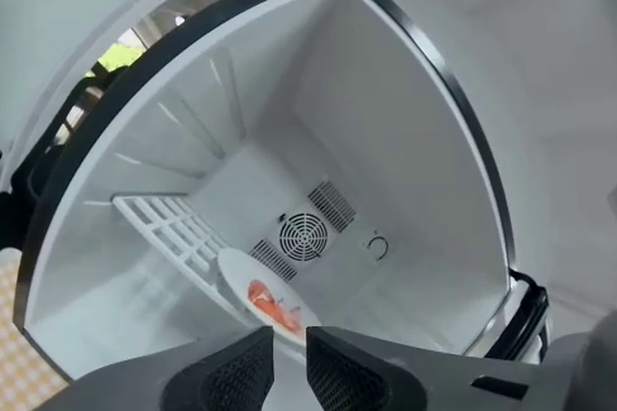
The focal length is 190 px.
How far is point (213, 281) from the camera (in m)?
0.148
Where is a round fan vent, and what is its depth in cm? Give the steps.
Pixel: (304, 234)
Opposite edges: (280, 237), (328, 237)
Size in the image = 328 - 280 = 48 px
Real size: about 8.1 cm
Depth = focal length * real size / size in the image = 190 * 8.1 / 48 = 32.1 cm
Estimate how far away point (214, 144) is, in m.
0.192
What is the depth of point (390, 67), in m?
0.112
